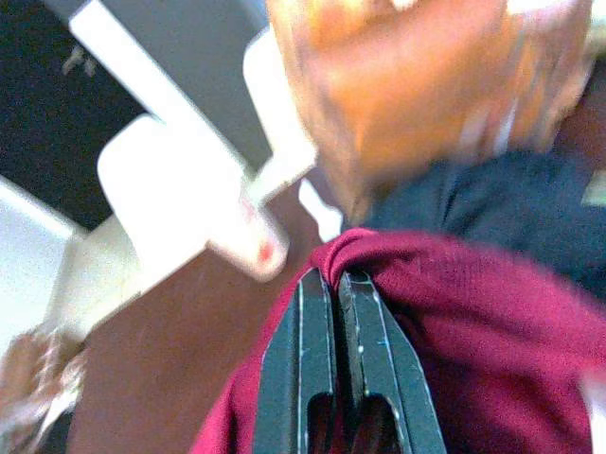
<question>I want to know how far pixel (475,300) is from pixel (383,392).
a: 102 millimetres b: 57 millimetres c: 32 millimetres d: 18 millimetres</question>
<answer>c</answer>
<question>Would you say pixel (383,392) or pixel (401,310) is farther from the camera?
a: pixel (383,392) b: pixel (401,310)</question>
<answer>b</answer>
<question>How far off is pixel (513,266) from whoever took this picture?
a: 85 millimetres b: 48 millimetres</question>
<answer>a</answer>
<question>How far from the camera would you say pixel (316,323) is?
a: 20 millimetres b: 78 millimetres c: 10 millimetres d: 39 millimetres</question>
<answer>b</answer>
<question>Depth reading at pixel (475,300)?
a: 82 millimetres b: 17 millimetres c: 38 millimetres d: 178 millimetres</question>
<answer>a</answer>
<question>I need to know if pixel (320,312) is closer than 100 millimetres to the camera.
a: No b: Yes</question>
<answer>b</answer>
